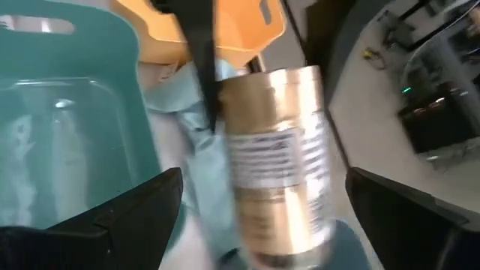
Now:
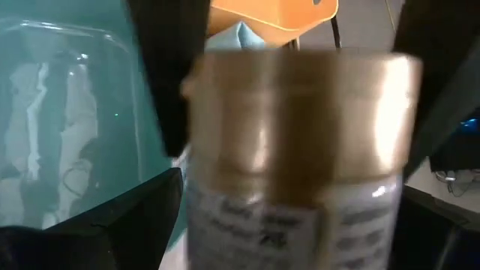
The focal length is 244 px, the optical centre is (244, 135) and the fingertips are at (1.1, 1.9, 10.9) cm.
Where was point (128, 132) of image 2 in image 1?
[120, 162]
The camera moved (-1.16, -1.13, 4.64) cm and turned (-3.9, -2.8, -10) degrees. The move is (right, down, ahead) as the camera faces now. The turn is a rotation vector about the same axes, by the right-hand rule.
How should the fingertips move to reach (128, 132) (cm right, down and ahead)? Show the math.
In image 1: (120, 162)
Lens distortion: small
With the camera's turn undone = (120, 162) rotated by (3.9, 2.8, 10) degrees = (134, 125)
Parallax in y = 125 - 132 = -7 px, too small to triangulate
Depth by eye ≈ 29.3 cm
Right of the camera = (x - centre x) × depth / focal length = (128 - 244) × 29.3 / 244 = -13.9 cm
Down from the camera = (y - centre y) × depth / focal length = (132 - 135) × 29.3 / 244 = -0.4 cm
Offset = (right, down, depth) - fingertips = (-13.9, -0.4, 29.3) - (1.1, 1.9, 10.9) = (-15.0, -2.3, 18.4) cm
Would the fingertips close on that exact spot? no
